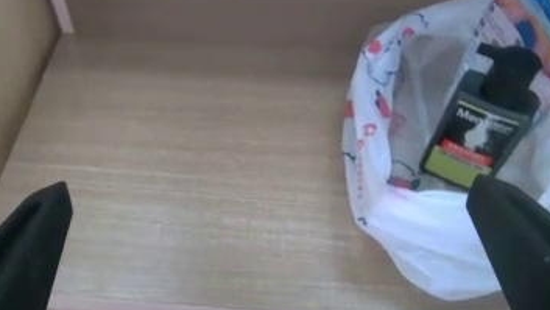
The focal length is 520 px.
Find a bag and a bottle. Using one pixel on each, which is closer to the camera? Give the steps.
Bag: at (415, 59), depth ~ 56.6 cm
Bottle: at (491, 109), depth ~ 40.5 cm
Comparison: 40.5 < 56.6
Closer: bottle
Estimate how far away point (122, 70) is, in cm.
56.4
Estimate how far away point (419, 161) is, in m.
0.498
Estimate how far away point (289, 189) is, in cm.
47.7
